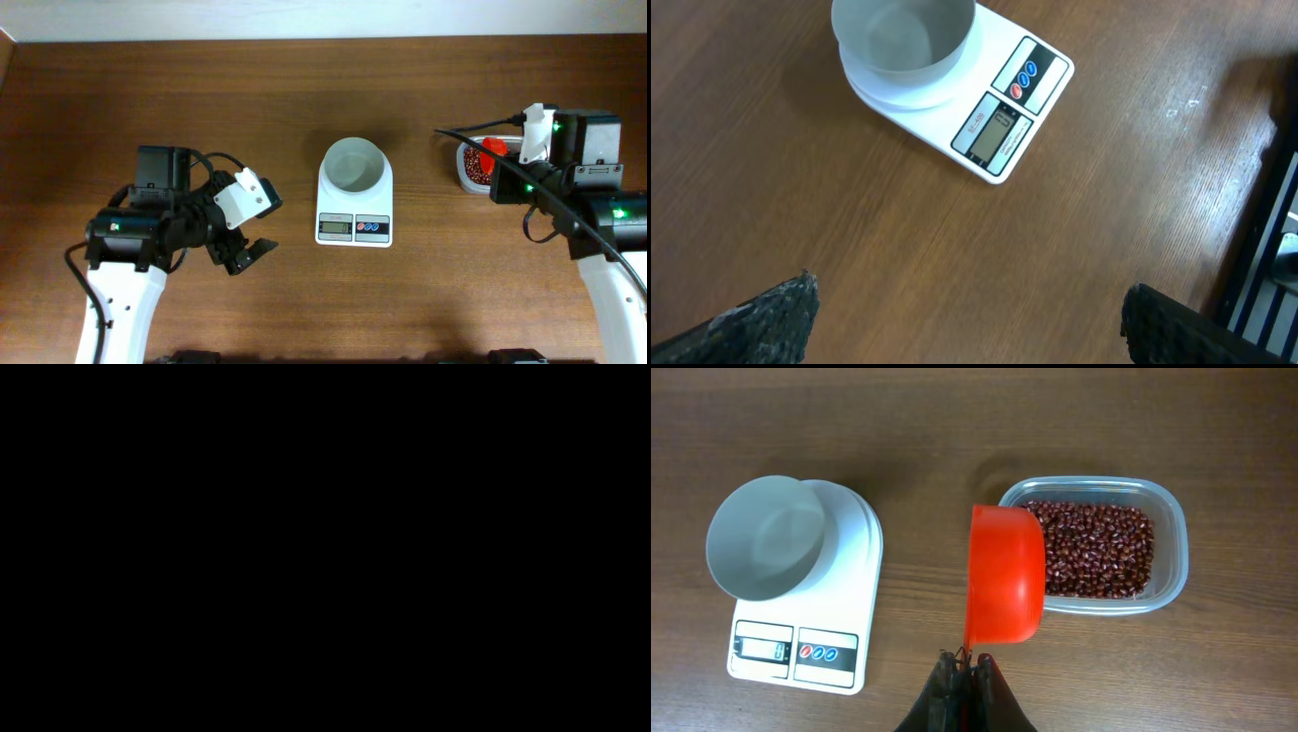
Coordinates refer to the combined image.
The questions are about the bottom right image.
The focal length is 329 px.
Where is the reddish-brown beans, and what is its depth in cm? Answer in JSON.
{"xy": [1095, 550], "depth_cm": 30.0}
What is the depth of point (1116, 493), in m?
0.299
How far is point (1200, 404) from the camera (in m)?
0.374
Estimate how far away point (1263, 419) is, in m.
0.363
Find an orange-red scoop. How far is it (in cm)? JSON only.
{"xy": [1004, 574], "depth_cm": 9.4}
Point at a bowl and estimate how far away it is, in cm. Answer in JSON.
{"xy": [763, 534], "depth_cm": 35.0}
